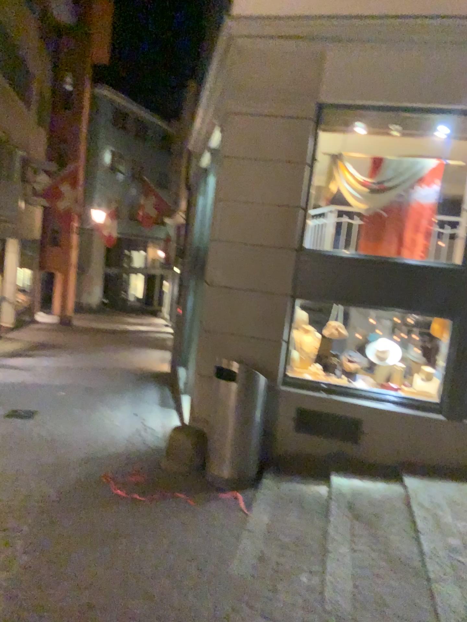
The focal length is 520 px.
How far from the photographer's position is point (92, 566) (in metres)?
3.24

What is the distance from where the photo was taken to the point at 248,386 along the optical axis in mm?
4762

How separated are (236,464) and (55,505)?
61.9 inches

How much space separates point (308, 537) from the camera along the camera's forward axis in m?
3.71

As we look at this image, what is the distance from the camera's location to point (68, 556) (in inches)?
132

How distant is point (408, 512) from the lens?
411cm

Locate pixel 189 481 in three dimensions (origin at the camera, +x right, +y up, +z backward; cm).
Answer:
(-39, -162, -472)

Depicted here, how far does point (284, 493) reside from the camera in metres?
4.57

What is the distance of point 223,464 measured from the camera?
4.74 metres

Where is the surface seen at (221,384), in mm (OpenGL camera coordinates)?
(-106, -753, -4867)

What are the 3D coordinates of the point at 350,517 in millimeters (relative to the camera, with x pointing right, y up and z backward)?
(919, -1668, -4031)

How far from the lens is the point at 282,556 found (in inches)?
134

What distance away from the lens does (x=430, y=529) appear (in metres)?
3.77

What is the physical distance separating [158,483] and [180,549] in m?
1.18
